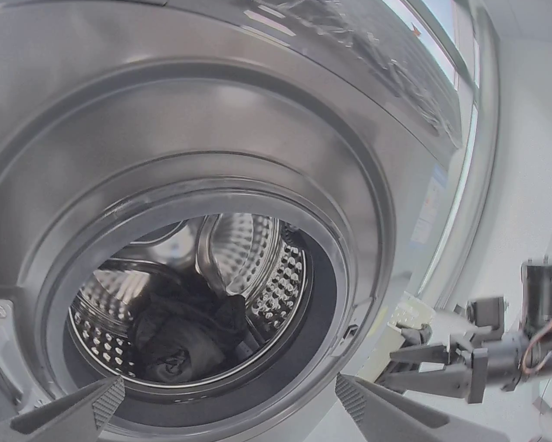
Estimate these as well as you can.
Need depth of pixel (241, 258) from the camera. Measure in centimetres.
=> Depth: 53.1 centimetres.
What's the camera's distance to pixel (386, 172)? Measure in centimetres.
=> Estimated at 21.5 centimetres.
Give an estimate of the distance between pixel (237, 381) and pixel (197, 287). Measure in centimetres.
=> Just about 23.2 centimetres.
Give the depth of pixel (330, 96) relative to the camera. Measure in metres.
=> That's 0.158 metres.
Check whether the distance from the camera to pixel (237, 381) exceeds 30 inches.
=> No
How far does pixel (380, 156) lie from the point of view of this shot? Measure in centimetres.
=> 20.4 centimetres from the camera.
